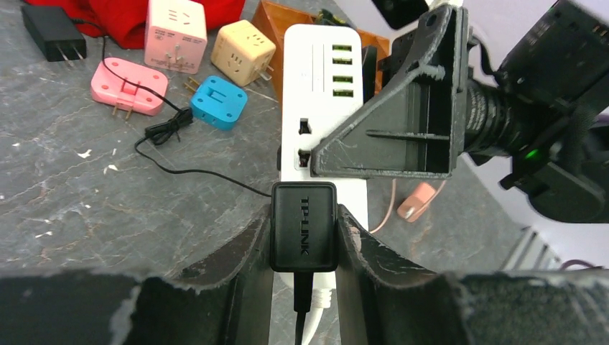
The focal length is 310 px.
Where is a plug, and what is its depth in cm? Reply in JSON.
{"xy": [244, 49], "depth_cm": 37.9}
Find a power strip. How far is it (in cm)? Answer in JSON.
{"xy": [322, 48], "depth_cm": 18.9}
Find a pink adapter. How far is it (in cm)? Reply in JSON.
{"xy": [115, 93], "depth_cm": 30.4}
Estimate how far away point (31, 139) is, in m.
0.260
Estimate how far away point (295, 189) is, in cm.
12.6
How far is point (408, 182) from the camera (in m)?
0.489
